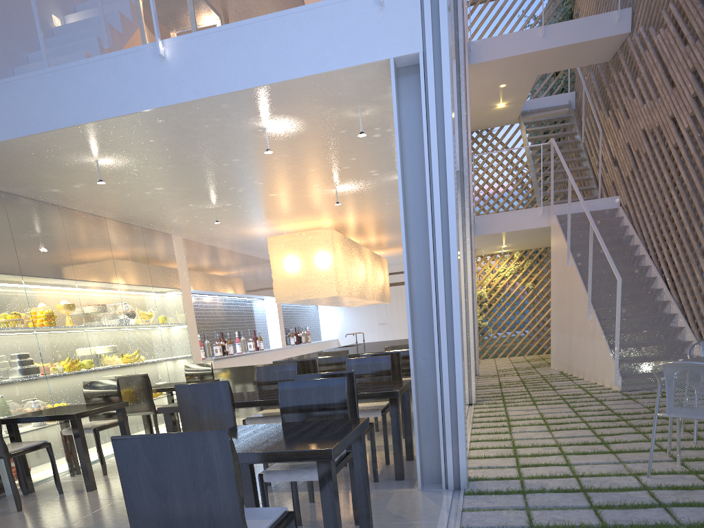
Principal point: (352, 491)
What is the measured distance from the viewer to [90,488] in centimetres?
230

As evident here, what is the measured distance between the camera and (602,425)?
101 inches

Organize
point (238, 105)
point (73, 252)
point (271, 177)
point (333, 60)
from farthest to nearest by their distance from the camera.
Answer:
1. point (73, 252)
2. point (271, 177)
3. point (238, 105)
4. point (333, 60)

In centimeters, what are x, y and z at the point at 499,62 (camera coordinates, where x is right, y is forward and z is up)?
(124, 475, 361)

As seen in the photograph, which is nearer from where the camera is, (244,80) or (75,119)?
(244,80)

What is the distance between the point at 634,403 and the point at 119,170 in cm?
271

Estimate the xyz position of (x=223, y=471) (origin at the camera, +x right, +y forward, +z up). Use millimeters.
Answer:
(-187, 821, 29)

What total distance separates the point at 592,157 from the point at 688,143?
7.06 ft

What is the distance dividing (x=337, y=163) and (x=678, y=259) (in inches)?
105

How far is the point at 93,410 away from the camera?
2307 millimetres

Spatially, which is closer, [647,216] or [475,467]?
[475,467]

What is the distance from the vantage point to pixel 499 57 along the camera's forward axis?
15.4ft

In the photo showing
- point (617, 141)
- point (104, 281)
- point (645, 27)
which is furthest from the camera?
point (617, 141)

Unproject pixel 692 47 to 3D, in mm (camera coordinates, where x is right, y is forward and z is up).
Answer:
(2073, 3443, 2704)

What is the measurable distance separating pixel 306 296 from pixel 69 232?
58.2 inches

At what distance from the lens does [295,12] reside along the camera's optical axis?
155 centimetres

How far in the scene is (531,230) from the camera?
513 centimetres

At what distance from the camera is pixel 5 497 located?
235cm

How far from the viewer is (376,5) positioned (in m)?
1.51

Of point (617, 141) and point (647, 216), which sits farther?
point (617, 141)

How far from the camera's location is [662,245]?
404cm

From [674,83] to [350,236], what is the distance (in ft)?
7.88

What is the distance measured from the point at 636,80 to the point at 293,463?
499 cm
